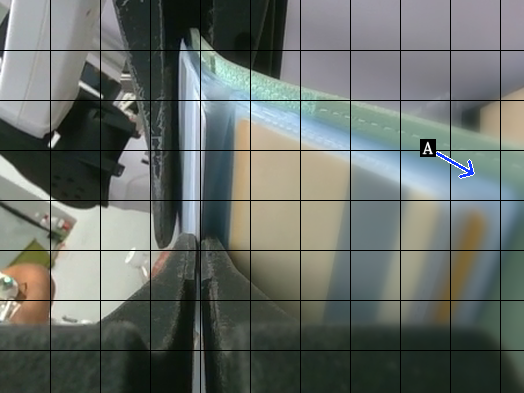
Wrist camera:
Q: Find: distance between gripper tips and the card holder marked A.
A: approximately 0.083 meters
